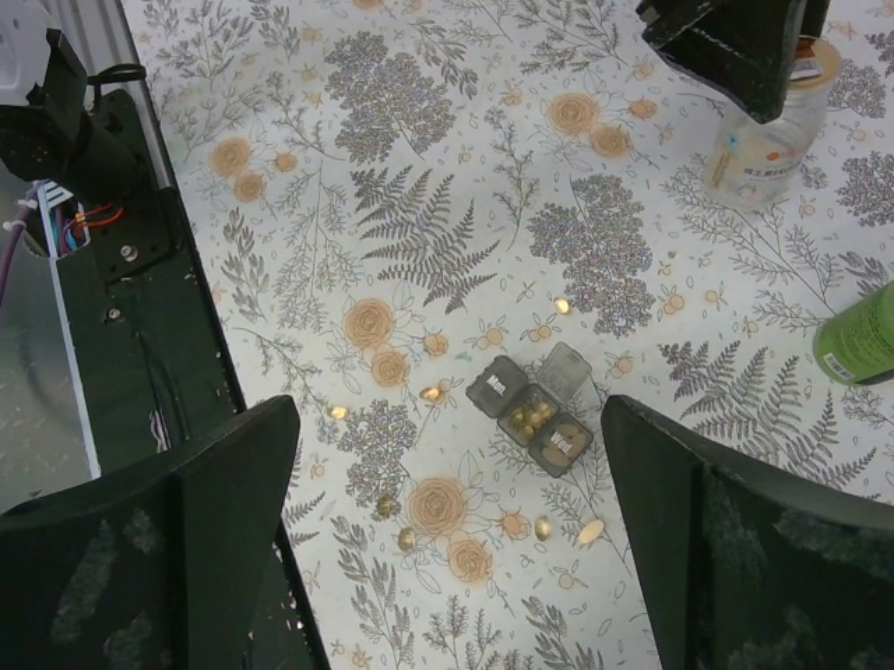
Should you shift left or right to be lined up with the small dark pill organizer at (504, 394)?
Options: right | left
right
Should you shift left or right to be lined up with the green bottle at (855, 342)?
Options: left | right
right
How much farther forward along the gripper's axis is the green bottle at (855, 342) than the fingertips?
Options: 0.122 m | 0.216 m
0.122 m
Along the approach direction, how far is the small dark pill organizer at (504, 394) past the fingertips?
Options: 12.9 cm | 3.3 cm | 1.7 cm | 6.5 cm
12.9 cm
